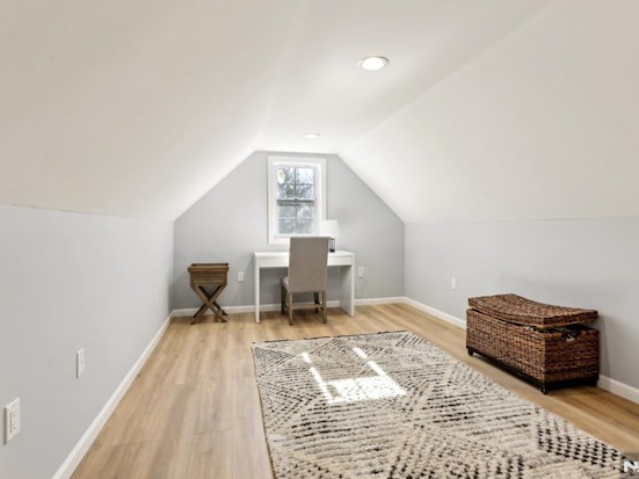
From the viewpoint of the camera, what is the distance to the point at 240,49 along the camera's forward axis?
150 centimetres

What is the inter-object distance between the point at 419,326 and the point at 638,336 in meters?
1.89

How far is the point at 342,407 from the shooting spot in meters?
2.03

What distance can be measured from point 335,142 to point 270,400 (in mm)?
2870

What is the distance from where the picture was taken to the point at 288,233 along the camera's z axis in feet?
15.5

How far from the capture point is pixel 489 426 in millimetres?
1815

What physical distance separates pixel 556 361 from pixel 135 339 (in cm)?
279

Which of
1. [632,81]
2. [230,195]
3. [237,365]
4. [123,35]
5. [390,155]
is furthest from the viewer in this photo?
[230,195]

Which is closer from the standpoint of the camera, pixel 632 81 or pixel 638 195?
pixel 632 81

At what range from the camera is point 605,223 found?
2.29 m

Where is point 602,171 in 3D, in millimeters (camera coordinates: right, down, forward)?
(1602, -388, 2007)

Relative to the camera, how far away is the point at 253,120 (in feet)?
9.11

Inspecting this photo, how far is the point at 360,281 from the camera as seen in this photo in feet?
15.9

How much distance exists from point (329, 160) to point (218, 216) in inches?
63.6

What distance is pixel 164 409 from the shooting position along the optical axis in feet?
6.75

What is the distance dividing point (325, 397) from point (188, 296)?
267 cm

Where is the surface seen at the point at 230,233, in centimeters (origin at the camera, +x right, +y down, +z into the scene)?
(-110, -7, 442)

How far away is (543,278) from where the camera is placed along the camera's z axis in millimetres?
2770

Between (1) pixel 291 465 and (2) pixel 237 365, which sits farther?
(2) pixel 237 365

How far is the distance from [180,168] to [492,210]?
8.57ft

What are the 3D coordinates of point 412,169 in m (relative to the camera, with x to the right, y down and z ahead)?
(0.94, -0.71, 3.60)

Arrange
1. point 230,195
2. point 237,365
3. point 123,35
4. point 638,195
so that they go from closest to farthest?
point 123,35, point 638,195, point 237,365, point 230,195
